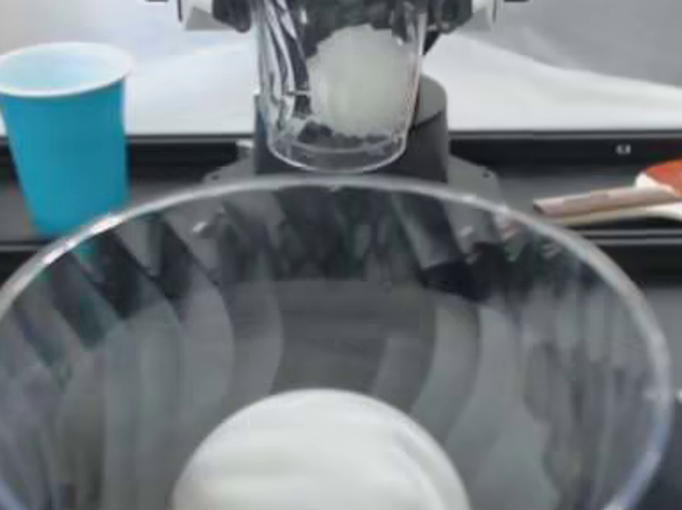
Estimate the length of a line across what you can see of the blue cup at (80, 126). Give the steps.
Actual span ≈ 7.3 cm
Edges: (13, 151), (123, 111)
Apparent span = √((123 - 13)² + (151 - 111)²) = 117 px
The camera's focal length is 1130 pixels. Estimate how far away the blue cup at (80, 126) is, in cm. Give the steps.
Depth = focal length · actual span / apparent span = 1130 · 7.3 / 117 = 70.5 cm
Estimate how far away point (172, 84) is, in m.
1.023
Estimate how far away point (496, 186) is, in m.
0.785
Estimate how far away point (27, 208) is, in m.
0.795
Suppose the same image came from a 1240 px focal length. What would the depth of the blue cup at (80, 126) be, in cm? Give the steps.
Depth = focal length · actual span / apparent span = 1240 · 7.3 / 117 = 77.4 cm
